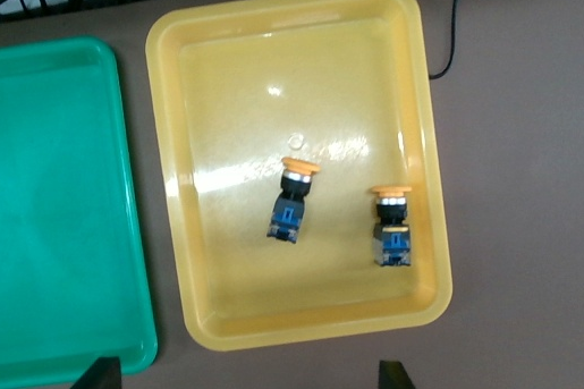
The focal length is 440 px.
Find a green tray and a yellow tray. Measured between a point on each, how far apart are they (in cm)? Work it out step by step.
Green tray: pixel (32, 272), depth: about 45.5 cm
Yellow tray: pixel (314, 76), depth: about 44.6 cm
Difference across the image: about 35.6 cm
Depth difference = 45.5 - 44.6 = 0.9 cm
Total distance = sqrt(difference across the image^2 + depth difference^2) = sqrt(35.6^2 + 0.9^2) = 35.6 cm
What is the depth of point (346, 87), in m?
0.446
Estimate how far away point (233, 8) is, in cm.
41.5
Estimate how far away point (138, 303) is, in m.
0.440
